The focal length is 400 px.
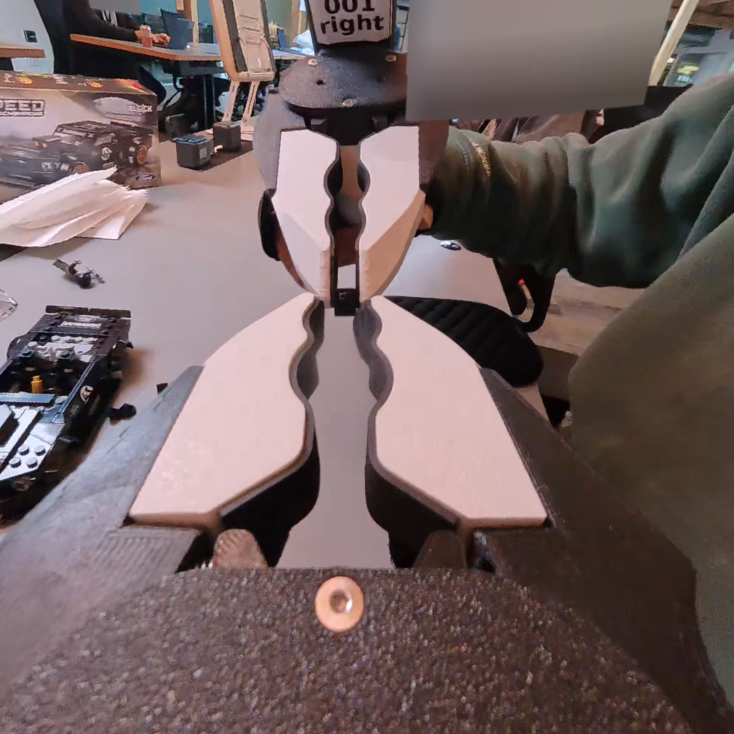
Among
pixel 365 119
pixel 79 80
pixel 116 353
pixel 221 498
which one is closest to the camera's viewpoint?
pixel 221 498

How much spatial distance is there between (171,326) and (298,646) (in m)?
0.367

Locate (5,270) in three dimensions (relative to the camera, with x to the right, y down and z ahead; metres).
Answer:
(-0.373, -0.101, 0.382)

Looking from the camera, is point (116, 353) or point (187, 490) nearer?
point (187, 490)

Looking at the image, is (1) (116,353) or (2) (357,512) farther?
(1) (116,353)

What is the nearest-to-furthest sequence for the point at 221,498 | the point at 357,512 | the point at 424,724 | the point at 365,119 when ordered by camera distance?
the point at 424,724 → the point at 221,498 → the point at 365,119 → the point at 357,512

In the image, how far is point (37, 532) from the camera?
0.196 feet

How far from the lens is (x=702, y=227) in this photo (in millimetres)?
274

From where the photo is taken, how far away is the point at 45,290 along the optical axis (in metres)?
0.371

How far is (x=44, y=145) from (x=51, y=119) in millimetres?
35

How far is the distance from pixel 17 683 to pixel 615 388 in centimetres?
31.5

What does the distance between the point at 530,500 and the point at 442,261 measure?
55.0cm

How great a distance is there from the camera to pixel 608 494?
0.072 meters

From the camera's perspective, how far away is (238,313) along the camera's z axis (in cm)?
39.7

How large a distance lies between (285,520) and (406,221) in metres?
0.123

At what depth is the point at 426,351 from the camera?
4.00 inches

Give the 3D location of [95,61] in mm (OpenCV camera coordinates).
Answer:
(-2046, -2308, 2670)

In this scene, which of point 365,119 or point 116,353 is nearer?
point 365,119

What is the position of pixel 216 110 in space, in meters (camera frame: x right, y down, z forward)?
(-1.621, -2.780, 3.940)

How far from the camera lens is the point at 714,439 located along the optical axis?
0.216m

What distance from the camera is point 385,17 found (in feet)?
0.587

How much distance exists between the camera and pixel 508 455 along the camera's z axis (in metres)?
0.077

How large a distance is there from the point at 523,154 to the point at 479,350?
0.175 metres
